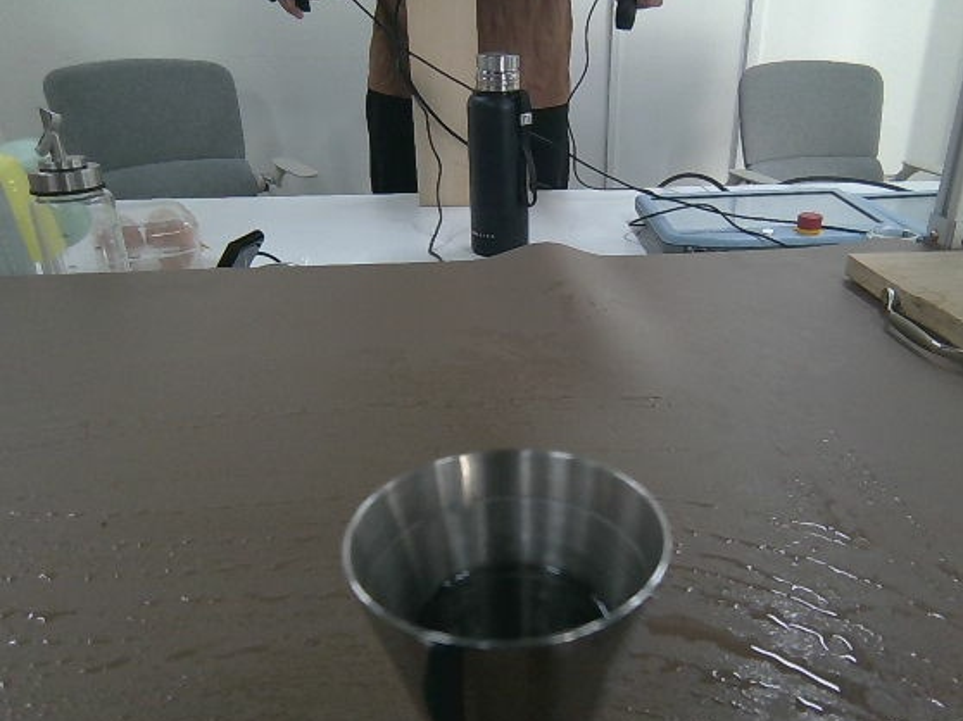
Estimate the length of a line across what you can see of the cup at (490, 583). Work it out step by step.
Physical size ≈ 4.6 cm
Opposite edges: (427, 720), (551, 452)
Size in pixels = √((551 - 427)² + (720 - 452)²) = 295 px
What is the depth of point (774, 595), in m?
0.28
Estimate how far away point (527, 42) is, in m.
1.45
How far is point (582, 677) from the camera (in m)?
0.11
